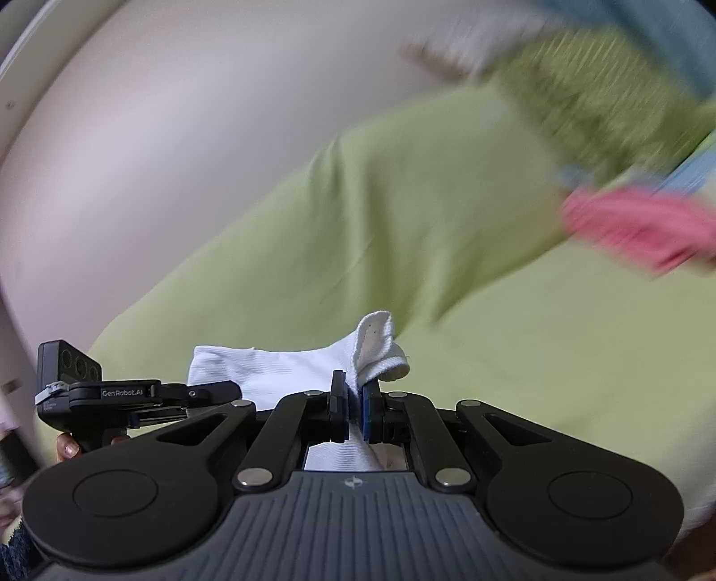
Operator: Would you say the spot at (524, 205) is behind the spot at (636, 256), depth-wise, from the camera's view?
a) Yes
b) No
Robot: a
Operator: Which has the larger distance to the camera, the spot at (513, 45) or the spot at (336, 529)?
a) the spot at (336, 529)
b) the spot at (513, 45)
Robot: b
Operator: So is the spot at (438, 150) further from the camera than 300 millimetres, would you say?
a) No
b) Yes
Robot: b
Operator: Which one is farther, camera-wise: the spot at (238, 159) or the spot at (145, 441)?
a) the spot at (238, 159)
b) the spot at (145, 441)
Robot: a
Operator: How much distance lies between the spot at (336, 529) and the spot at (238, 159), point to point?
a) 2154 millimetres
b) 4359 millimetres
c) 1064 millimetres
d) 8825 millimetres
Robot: c
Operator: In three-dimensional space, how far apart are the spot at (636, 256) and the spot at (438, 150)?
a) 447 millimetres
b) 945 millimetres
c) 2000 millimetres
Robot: a
